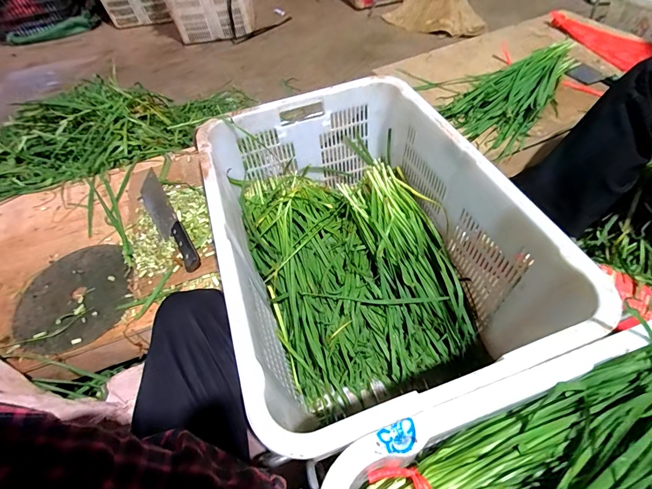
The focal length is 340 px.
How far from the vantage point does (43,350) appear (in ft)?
1.737

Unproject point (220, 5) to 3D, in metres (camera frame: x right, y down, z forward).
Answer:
(-0.465, -1.050, 1.502)

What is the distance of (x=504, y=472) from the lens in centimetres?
34.3

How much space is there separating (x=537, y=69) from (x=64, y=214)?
1.078m

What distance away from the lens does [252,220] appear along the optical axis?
0.772m

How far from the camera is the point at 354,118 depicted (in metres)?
0.806

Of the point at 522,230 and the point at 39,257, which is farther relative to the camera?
the point at 39,257

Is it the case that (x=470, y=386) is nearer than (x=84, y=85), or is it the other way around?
(x=470, y=386)

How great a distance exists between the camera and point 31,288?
597mm

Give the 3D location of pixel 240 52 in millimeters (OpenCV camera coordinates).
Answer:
(-389, -872, 1556)

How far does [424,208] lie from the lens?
0.771 meters

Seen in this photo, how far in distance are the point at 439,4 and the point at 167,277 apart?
162.6 cm

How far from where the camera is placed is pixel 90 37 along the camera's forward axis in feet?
5.809

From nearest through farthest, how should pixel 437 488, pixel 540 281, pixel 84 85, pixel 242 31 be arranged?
pixel 437 488, pixel 540 281, pixel 84 85, pixel 242 31

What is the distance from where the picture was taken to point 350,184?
92.5 cm

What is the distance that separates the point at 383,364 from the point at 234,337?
1.247 feet

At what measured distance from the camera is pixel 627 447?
0.319 m

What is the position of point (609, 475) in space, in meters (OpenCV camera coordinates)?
(0.251, 0.204, 0.303)

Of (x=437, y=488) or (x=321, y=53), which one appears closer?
(x=437, y=488)

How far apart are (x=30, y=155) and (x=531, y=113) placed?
1133 millimetres

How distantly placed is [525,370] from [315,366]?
40.4cm

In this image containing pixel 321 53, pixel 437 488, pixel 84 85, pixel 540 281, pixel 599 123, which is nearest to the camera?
pixel 437 488

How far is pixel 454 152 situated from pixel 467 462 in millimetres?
481
